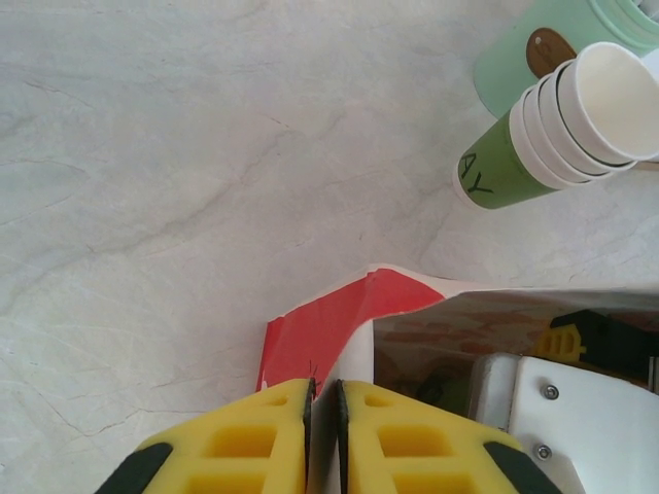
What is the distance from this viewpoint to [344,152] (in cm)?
37.9

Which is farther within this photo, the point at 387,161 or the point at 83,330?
the point at 387,161

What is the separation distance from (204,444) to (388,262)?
31.4 cm

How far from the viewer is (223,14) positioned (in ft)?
1.220

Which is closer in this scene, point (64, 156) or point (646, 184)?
point (64, 156)

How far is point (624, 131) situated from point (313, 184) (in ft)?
0.759

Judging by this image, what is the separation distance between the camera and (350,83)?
0.398m

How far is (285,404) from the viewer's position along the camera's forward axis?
0.255ft

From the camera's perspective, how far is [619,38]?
0.323 meters

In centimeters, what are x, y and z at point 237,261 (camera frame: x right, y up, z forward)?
(-7.0, -1.1, 32.7)

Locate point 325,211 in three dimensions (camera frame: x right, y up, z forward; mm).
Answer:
(2, 33, 360)

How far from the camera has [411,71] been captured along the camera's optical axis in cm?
42.4

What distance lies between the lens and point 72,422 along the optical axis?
270 millimetres

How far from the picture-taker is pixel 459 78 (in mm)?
443

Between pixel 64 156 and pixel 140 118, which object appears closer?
pixel 64 156

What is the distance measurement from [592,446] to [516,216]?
1.073 feet

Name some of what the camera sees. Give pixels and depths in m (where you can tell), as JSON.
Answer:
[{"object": "white arm housing", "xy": [577, 412], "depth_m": 0.137}, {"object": "bag", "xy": [330, 319]}, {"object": "table", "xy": [154, 206], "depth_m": 0.317}, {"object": "mint holder", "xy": [521, 62], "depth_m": 0.388}]

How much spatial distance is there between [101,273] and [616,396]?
30.9 cm
